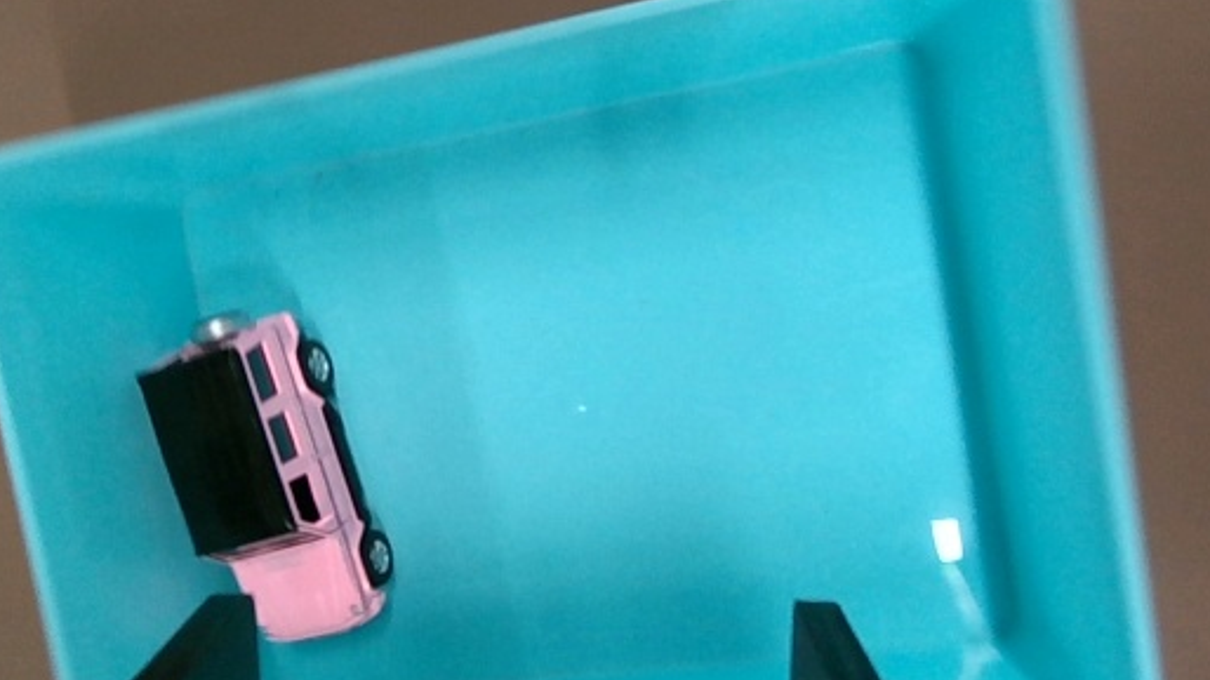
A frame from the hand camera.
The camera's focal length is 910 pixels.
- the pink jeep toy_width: 63 mm
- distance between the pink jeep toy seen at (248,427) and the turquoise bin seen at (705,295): 174 mm
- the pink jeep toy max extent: 128 mm
